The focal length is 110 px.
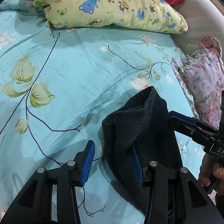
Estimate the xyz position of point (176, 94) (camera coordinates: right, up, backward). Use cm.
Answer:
(18.9, 5.4, -27.1)

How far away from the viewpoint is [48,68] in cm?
11.4

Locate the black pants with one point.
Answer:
(145, 124)

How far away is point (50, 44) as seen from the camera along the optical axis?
0.12 meters

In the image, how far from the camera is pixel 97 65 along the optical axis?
0.502 feet

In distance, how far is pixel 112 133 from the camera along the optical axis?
123mm

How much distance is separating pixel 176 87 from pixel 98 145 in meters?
0.29

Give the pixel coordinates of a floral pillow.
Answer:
(205, 82)

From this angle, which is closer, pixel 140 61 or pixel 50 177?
pixel 50 177

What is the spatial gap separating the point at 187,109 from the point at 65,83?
36.1 cm

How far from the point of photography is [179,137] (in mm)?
241

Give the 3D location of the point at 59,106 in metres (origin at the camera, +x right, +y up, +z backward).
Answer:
(-0.062, 0.007, -0.115)

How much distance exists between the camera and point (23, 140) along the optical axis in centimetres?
8.5

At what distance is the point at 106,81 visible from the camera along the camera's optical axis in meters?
0.15

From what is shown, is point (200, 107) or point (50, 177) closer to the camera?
point (50, 177)

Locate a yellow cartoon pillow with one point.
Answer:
(114, 13)

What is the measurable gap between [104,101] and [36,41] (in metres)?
0.15

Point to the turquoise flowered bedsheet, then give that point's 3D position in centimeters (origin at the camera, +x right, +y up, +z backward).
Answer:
[62,77], at (-6.4, 4.5, -12.3)

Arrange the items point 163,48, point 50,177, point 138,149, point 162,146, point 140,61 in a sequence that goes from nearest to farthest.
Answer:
point 50,177
point 138,149
point 162,146
point 140,61
point 163,48

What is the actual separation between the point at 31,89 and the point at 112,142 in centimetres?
11.9

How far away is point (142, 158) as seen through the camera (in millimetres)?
85
